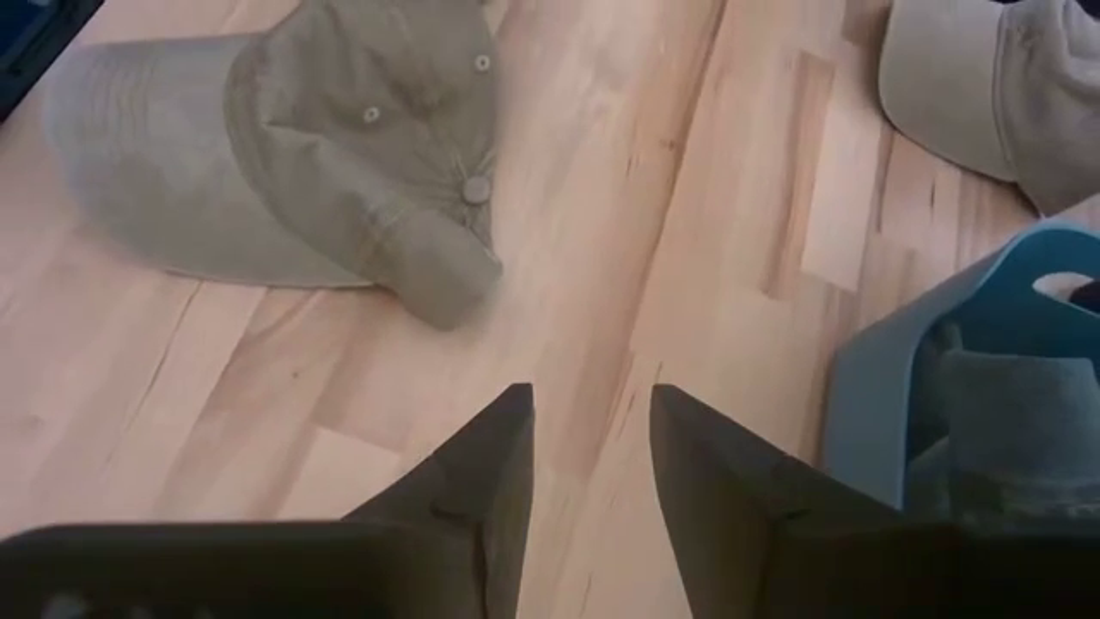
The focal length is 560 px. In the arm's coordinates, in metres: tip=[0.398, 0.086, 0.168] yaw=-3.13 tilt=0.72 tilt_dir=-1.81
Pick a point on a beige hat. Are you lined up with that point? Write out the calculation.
Beige hat: at (277, 153)
Spot straight below the gripper: (495, 464)
Gap right in the image ~ -0.108 m
Gap up in the image ~ 0.131 m
Image right, in the arm's axes = (cos(yaw), sin(yaw)) = (cos(-3.13), sin(-3.13)) = (-1.000, -0.012)
Image up, in the arm's axes = (-sin(yaw), cos(yaw)) = (0.012, -1.000)
Move = gap right * image right + gap up * image up = -0.108 * (-1.000, -0.012) + 0.131 * (0.012, -1.000) = (0.110, -0.130) m
New position = tip + move = (0.398, 0.086) + (0.110, -0.130) = (0.508, -0.044) m
Distance to move = sqrt(0.110**2 + (-0.130)**2) = 0.170 m
Lined up (within 0.02 m)? 0.170 >= 0.02, so no
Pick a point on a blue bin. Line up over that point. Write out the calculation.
Blue bin: at (1014, 320)
Spot straight below the gripper: (495, 464)
Gap right in the image ~ 0.259 m
Gap up in the image ~ 0.071 m
Image right, in the arm's axes = (cos(yaw), sin(yaw)) = (cos(-3.13), sin(-3.13)) = (-1.000, -0.012)
Image up, in the arm's axes = (-sin(yaw), cos(yaw)) = (0.012, -1.000)
Move = gap right * image right + gap up * image up = 0.259 * (-1.000, -0.012) + 0.071 * (0.012, -1.000) = (-0.258, -0.074) m
New position = tip + move = (0.398, 0.086) + (-0.258, -0.074) = (0.140, 0.012) m
Distance to move = sqrt((-0.258)**2 + (-0.074)**2) = 0.268 m
Lined up to begin with (within 0.02 m)? 0.268 >= 0.02, so no
